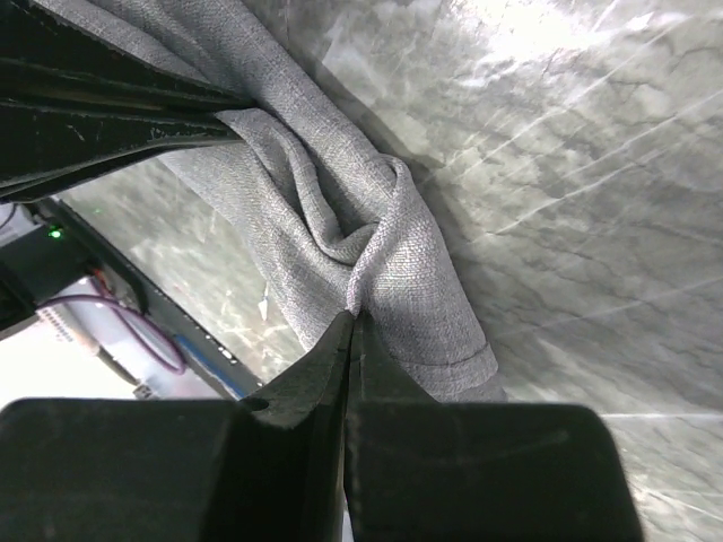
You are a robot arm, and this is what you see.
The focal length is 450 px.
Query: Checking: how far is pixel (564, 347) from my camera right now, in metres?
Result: It's about 0.138 metres away.
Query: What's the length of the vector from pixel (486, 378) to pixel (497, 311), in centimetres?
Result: About 2.2 centimetres apart.
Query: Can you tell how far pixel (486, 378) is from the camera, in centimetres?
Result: I'd estimate 14.5 centimetres.
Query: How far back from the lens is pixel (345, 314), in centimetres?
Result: 14.0 centimetres, roughly.
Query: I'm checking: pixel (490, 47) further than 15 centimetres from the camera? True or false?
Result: false
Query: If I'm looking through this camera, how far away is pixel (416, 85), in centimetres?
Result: 11.6 centimetres.
